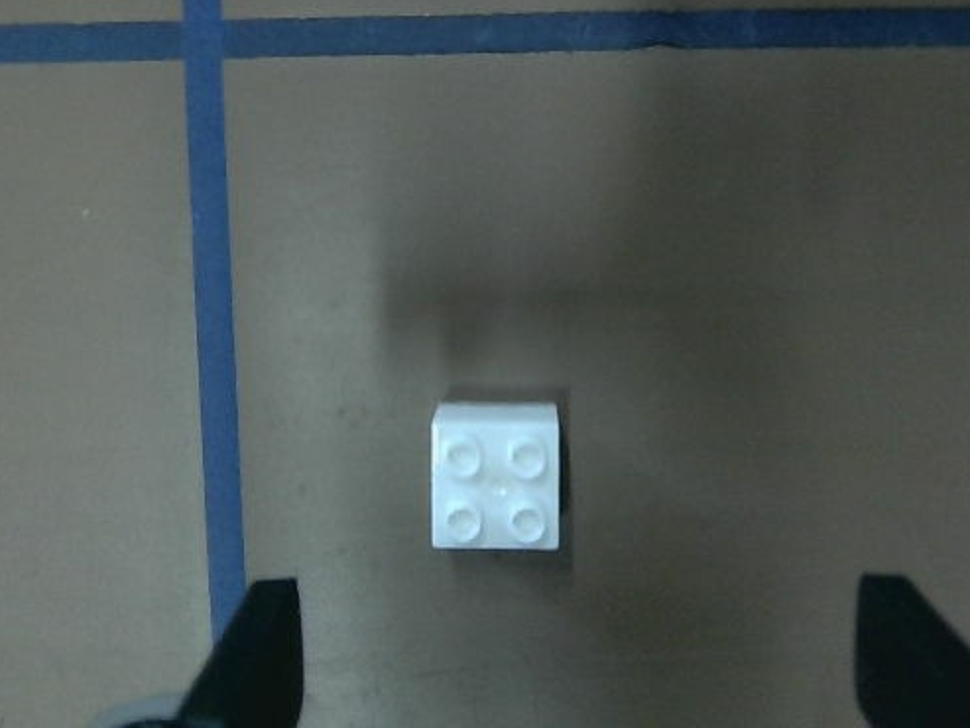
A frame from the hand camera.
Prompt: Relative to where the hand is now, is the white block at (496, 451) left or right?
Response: Left.

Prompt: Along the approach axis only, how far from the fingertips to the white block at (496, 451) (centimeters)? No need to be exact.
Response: 6 centimeters.

